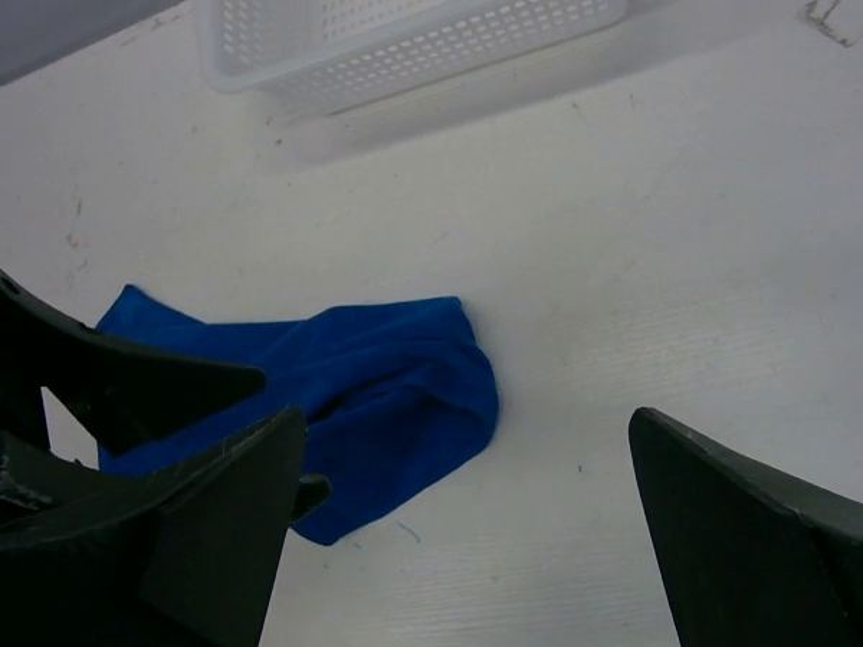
Q: lateral delta fingertips to the white basket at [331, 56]
I need it in cm. Answer in JSON. Use signs: + is right.
A: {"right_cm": -9.4}
Q: Sideways move to line up with the blue towel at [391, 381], please. I need it in cm. Answer in JSON. Use signs: + is right.
A: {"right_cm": -5.5}
Q: What forward advance puts the fingertips level with the white basket, in cm? Answer in JSON.
A: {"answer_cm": 31.5}
